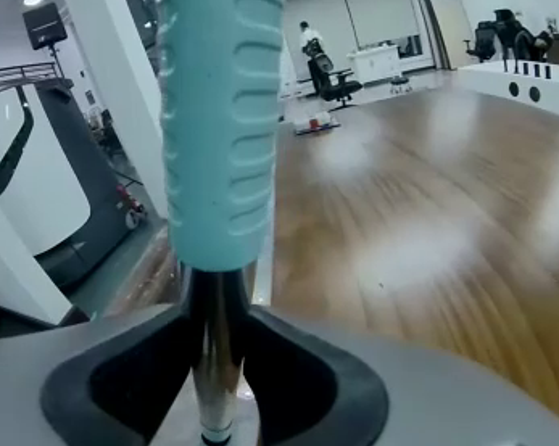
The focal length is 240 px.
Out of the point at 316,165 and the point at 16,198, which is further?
the point at 16,198

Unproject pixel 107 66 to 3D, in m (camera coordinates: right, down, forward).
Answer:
(-0.821, -0.765, 0.840)

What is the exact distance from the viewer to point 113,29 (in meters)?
0.739

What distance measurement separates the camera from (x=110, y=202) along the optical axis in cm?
113.7

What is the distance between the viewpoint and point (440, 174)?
12.37 inches

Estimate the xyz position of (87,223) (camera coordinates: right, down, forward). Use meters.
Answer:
(-0.946, 0.029, 0.979)

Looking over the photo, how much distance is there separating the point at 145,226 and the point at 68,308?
28.92 inches

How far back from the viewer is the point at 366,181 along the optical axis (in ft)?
1.140

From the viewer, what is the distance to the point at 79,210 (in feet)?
3.073

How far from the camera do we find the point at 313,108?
174.97 inches

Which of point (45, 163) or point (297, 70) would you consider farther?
point (297, 70)

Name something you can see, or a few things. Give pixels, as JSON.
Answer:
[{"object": "grip", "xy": [219, 24]}, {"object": "shaft", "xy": [215, 346]}]

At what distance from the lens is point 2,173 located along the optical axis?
58.6 centimetres

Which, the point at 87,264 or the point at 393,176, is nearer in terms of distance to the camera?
the point at 393,176

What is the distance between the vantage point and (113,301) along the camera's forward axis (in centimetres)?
85.3

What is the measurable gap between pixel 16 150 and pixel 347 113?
1323 mm

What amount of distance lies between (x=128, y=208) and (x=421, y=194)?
1453 millimetres

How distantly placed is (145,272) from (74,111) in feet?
3.227
